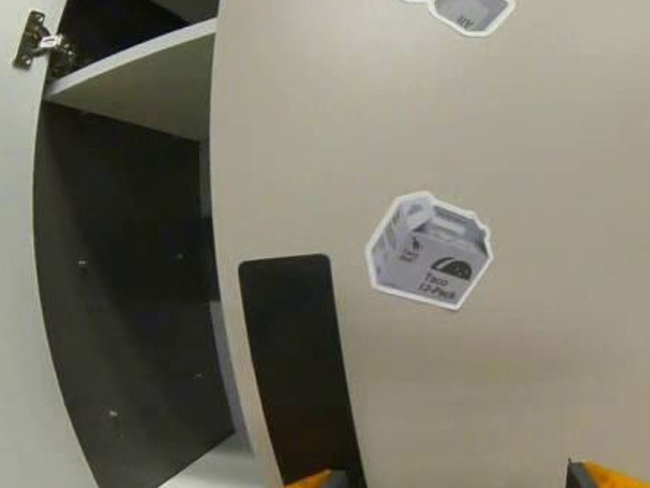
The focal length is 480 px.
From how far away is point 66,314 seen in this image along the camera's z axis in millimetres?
370

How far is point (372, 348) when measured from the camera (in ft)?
0.607

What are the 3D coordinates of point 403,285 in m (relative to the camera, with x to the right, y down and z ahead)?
(0.031, 0.018, 0.183)

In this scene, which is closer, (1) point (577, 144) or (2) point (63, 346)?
(1) point (577, 144)

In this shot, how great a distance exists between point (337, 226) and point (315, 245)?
12 millimetres

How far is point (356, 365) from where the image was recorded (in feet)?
0.611

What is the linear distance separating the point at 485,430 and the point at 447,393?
0.085 ft

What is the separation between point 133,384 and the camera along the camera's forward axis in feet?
1.450

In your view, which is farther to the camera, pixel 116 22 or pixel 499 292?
pixel 116 22

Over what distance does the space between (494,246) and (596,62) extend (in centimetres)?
10.6

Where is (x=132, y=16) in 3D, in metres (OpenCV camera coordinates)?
(-0.236, -0.286, 0.448)

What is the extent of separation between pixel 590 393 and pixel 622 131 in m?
0.131

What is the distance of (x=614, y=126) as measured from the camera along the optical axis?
0.166 m

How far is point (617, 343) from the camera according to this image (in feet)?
0.539

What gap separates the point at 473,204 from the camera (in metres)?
0.178

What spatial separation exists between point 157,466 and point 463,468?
0.394 metres

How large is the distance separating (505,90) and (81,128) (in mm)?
390

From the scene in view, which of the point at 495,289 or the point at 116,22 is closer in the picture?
the point at 495,289

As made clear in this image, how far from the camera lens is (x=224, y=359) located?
620mm

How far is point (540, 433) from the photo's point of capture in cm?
17.1

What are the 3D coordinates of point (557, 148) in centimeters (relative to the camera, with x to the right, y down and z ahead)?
(9.2, -4.6, 17.1)
